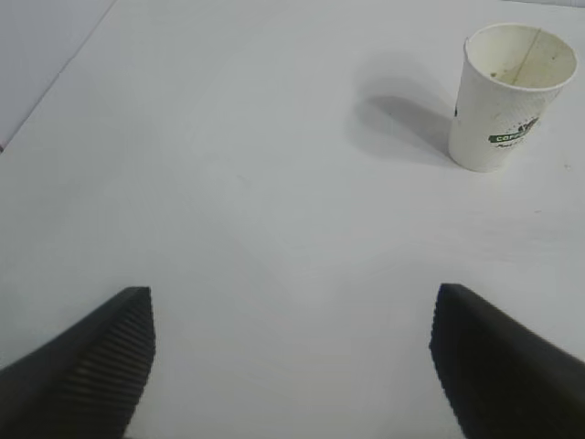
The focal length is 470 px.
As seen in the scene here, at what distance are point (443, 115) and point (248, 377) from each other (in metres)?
0.35

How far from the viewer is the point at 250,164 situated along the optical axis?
48.4cm

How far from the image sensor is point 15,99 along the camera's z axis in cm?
51.4

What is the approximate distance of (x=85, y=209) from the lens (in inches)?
17.74

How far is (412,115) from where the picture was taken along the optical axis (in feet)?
1.72

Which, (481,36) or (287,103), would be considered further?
(287,103)

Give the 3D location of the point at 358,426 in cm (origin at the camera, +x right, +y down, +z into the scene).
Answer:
(4.3, 15.7, 33.9)

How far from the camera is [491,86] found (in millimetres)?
379

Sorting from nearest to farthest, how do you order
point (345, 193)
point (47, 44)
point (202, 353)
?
1. point (202, 353)
2. point (345, 193)
3. point (47, 44)

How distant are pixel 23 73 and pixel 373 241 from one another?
0.42 meters

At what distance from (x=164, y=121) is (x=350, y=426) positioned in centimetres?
36.1

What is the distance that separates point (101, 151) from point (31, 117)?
0.339ft

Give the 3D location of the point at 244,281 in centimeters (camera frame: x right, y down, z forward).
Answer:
(-4.6, 6.3, 40.6)

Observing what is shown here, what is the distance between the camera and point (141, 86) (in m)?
0.56

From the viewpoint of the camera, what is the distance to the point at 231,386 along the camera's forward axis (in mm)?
356

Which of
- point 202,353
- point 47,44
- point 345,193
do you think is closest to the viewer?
point 202,353

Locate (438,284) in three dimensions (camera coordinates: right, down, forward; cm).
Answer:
(11.9, 6.6, 40.3)

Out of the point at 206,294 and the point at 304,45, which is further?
the point at 304,45

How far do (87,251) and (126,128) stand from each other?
0.15 metres

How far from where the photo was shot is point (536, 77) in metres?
0.43

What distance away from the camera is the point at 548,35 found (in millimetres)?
408

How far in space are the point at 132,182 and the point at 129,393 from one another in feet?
1.28

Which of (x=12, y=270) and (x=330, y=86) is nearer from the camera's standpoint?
(x=12, y=270)
